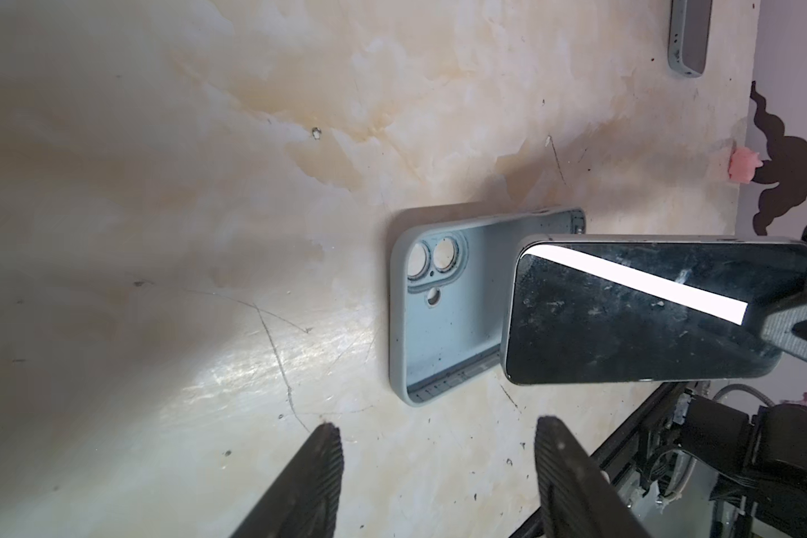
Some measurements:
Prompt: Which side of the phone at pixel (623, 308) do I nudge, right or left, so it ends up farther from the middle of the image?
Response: left

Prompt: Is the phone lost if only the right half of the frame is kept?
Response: no

